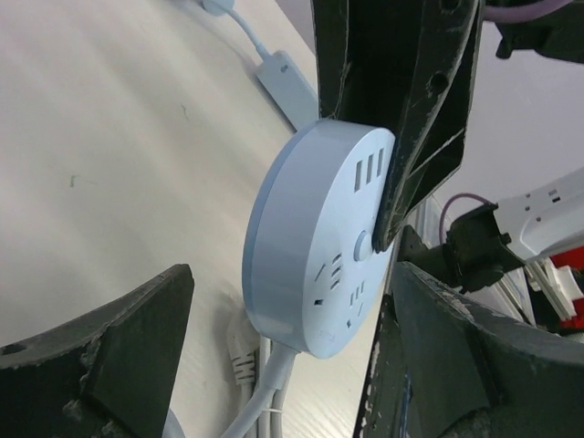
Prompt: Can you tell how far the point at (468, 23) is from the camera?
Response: 6.3in

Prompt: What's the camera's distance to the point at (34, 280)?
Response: 8.5in

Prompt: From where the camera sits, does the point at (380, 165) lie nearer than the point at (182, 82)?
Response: yes

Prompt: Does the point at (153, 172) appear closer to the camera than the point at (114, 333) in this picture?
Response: no

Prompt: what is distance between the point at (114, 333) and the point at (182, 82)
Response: 13.3in

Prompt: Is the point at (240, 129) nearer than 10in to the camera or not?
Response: no

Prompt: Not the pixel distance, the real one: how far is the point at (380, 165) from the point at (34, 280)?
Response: 7.6in

